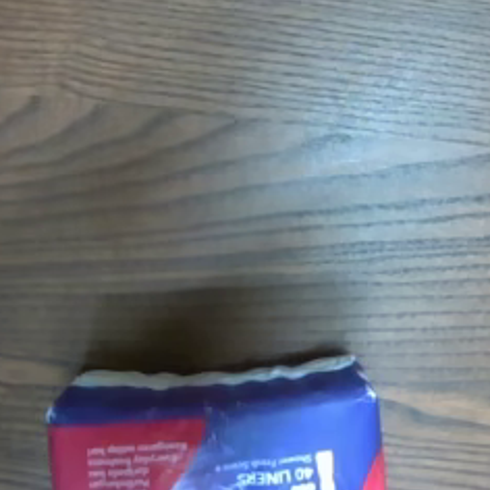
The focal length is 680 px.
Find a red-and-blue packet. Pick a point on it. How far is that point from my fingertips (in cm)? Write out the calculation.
Where the fingertips would meet: pixel (297, 390), depth ≈ 9.5 cm
Red-and-blue packet: pixel (210, 447), depth ≈ 25.0 cm
Ahead = object depth - fingertip depth = 25.0 - 9.5 = 15.5 cm
Right of the fingertips ≈ -3.4 cm
Down from the fingertips ≈ 7.6 cm
Total distance = √(ahead² + right² + down²) = √(15.5² + (-3.4)² + 7.6²) = 17.6 cm
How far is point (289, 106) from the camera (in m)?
0.328
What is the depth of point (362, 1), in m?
0.333
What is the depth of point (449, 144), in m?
0.334
